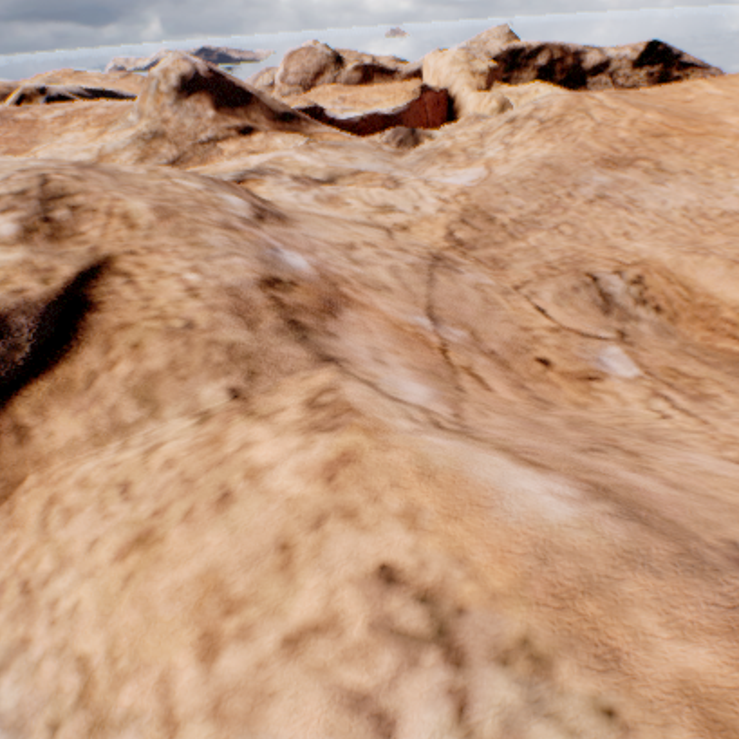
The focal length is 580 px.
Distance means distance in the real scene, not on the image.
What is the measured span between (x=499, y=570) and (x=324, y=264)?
440 centimetres

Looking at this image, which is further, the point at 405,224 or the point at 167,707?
the point at 405,224

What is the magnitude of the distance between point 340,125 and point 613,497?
3429 centimetres

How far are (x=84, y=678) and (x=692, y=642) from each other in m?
2.54

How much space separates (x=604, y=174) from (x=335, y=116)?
26.3 metres

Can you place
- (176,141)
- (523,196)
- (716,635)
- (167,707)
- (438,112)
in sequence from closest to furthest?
(716,635), (167,707), (523,196), (176,141), (438,112)

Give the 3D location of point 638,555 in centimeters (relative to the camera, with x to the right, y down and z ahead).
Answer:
(106, 74, 221)

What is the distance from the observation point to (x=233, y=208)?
6873 mm

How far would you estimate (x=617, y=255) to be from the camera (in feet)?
26.2

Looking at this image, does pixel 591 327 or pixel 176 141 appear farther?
pixel 176 141

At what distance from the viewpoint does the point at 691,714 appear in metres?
1.69

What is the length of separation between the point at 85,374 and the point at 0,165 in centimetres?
407

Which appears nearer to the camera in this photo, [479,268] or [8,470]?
[8,470]

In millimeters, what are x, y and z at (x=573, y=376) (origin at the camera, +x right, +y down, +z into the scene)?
(1984, 86, 5601)

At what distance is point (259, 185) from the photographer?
9.68m

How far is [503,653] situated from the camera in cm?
202

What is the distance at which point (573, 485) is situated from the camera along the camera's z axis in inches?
104

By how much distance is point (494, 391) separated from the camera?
484cm

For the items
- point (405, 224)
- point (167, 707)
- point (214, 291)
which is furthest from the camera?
point (405, 224)

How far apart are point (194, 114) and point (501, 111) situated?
2642 cm

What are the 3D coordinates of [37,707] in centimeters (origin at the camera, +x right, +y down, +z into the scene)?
(-153, 156, 257)

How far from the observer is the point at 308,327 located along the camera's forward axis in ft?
15.0

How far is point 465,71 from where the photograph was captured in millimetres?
44532
